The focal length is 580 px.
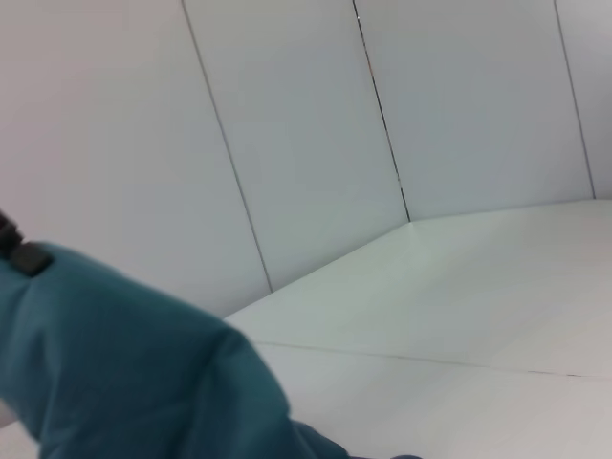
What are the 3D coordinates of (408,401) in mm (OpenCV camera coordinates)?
(82, 142, 489)

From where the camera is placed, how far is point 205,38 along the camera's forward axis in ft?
3.351

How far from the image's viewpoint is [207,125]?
1008 mm

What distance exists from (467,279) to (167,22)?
64.5cm

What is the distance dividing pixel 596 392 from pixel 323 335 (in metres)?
0.351

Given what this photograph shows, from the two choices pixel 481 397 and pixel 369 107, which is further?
pixel 369 107

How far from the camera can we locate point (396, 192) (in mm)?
1278

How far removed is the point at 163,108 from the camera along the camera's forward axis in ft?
3.155

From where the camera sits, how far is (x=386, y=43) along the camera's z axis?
121.9cm

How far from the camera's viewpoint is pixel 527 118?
1.041 meters

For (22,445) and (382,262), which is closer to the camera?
(22,445)

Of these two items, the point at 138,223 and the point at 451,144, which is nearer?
the point at 138,223

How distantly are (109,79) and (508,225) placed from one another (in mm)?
694

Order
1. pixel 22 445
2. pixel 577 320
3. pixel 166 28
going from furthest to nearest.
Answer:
1. pixel 166 28
2. pixel 22 445
3. pixel 577 320

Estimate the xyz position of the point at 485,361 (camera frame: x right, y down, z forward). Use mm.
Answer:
(155, 116, 519)

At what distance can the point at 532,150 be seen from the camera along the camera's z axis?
1.048 metres

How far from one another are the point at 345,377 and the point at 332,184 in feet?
2.104

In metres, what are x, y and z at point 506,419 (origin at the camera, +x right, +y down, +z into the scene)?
(0.140, 0.135, 0.422)

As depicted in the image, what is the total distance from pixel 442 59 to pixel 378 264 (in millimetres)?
440

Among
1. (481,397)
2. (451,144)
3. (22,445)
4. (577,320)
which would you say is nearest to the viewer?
(481,397)

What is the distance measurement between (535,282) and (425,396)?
0.883ft

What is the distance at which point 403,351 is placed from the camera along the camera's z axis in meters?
0.594

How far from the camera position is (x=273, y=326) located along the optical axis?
32.06 inches
